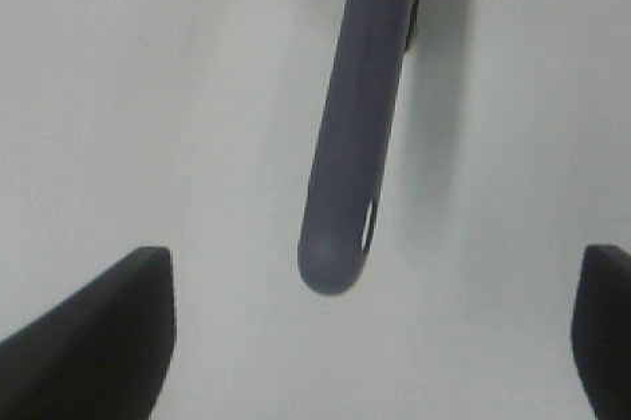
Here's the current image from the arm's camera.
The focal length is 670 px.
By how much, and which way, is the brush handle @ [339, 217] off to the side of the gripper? Estimate: 1.1 cm left.
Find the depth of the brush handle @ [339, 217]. I'd say 25.2 cm.
